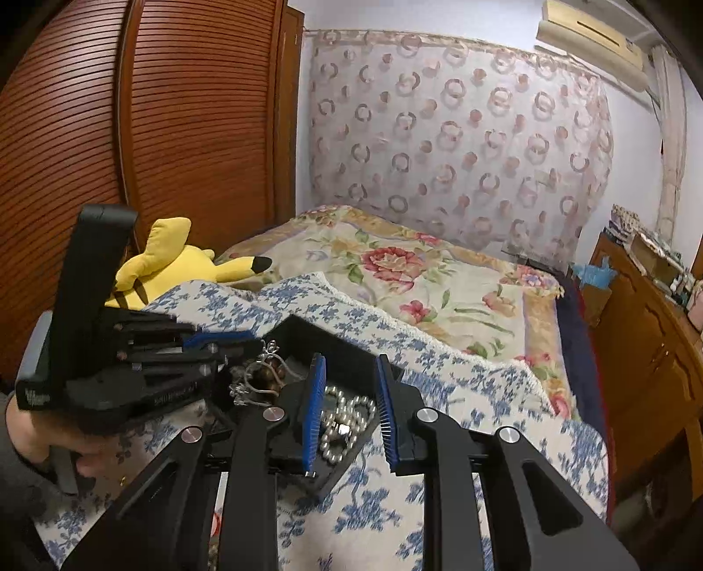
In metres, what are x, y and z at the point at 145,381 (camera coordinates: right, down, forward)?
(-0.100, 0.041, 0.099)

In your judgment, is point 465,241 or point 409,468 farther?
point 465,241

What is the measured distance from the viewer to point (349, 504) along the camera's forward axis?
0.171 m

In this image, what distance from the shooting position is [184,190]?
77.8 centimetres

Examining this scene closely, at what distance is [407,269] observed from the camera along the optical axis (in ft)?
3.398

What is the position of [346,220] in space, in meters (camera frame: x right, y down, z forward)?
(-0.020, -0.372, 1.293)

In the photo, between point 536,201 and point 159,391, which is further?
point 536,201

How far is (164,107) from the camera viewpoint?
54.1 cm

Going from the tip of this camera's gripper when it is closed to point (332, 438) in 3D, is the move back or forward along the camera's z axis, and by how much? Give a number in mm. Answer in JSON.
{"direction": "forward", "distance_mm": 72}

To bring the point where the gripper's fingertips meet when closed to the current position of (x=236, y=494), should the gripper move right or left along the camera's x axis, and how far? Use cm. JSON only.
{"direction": "left", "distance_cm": 2.8}

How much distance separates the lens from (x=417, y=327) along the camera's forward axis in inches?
29.79

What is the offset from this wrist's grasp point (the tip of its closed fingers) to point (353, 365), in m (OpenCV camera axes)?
(0.002, 0.029, 0.122)

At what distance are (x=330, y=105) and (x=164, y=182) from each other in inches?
62.12

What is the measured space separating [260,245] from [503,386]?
0.931 m

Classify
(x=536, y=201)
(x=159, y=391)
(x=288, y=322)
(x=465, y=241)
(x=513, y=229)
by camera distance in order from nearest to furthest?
(x=159, y=391) < (x=288, y=322) < (x=536, y=201) < (x=513, y=229) < (x=465, y=241)

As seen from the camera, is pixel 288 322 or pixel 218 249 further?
pixel 218 249

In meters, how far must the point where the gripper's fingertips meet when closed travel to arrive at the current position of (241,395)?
0.145

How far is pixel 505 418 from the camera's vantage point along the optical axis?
23.5 centimetres

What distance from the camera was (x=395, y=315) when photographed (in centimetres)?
78.9

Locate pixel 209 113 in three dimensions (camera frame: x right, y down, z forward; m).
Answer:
(-0.513, -0.665, 0.720)

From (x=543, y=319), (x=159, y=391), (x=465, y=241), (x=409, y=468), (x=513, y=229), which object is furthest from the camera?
(x=465, y=241)

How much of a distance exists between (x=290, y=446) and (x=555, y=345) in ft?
3.142

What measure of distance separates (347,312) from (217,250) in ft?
2.218

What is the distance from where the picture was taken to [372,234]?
126.2 centimetres

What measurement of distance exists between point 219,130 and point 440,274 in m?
1.035

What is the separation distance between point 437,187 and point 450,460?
77.89 inches

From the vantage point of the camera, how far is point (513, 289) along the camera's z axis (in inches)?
37.98
